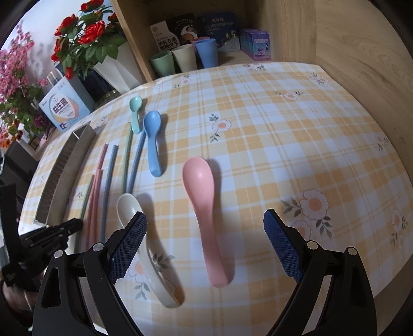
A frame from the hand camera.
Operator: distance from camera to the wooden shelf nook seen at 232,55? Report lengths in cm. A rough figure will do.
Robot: About 51 centimeters
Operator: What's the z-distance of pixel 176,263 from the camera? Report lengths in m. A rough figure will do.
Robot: About 0.15 meters
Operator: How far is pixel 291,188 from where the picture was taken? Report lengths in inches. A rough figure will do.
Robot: About 6 inches
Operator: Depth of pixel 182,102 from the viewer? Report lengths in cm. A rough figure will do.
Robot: About 32 centimeters
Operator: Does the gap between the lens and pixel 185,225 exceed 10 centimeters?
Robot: Yes
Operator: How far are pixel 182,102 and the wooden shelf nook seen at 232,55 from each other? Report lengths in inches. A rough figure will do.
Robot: About 16 inches
